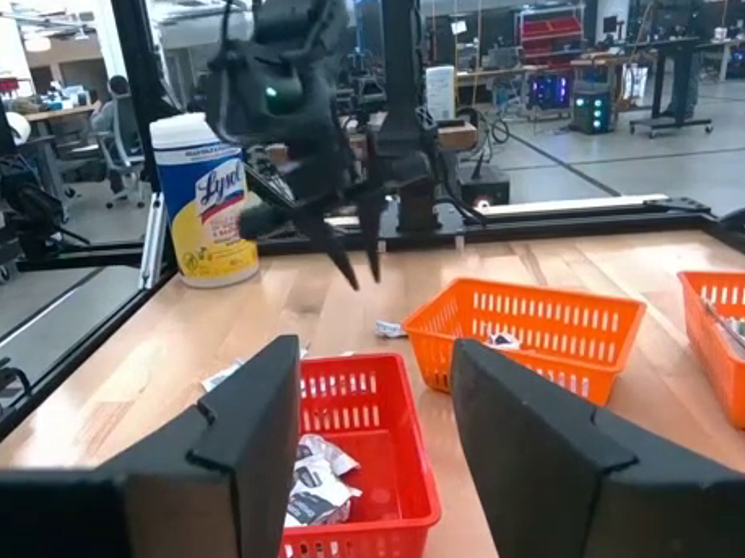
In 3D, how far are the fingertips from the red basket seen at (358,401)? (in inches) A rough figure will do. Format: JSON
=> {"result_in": 11}
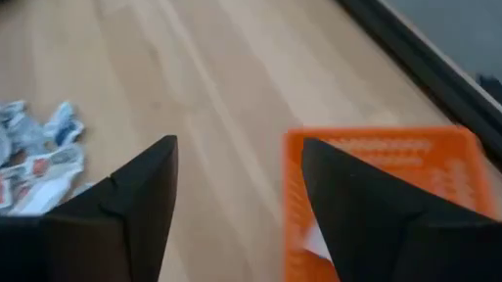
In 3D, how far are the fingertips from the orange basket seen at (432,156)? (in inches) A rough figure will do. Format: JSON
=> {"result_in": 7}
